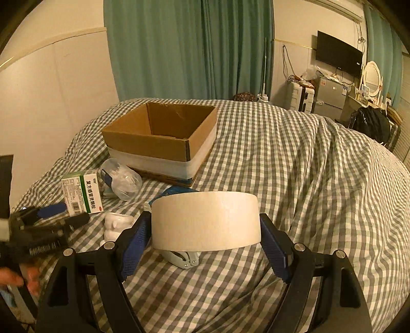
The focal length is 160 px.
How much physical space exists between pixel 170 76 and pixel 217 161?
47.28 inches

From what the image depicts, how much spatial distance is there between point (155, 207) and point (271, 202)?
24.9 centimetres

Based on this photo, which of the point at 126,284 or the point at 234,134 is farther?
the point at 234,134

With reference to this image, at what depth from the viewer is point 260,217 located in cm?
9.6

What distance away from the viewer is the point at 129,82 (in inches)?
33.39

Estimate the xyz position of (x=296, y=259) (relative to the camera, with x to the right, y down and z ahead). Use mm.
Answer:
(45, 43, 59)

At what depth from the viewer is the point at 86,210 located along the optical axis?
0.765 feet

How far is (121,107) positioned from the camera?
577 millimetres

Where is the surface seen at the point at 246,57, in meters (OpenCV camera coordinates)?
(0.580, -1.568, 1.702)

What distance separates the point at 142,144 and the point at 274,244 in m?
0.268

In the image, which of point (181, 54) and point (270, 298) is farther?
point (181, 54)

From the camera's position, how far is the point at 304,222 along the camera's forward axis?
0.722ft

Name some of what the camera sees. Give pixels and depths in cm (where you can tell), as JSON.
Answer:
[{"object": "green-and-white medicine box", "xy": [80, 193], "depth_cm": 22.5}, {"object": "clear plastic bag", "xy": [123, 179]}, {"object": "checked quilt", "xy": [294, 164], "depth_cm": 33.9}, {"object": "blue packet", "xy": [176, 191]}, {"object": "green curtain", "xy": [189, 48], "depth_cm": 136.0}, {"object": "open cardboard box", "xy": [163, 138], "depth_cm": 25.3}]

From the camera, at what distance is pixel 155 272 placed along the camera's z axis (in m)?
0.186

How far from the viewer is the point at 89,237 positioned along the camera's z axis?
204 mm

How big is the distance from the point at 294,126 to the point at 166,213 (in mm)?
504

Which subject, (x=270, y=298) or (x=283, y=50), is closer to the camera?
(x=270, y=298)

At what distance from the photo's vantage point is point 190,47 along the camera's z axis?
1.366 meters
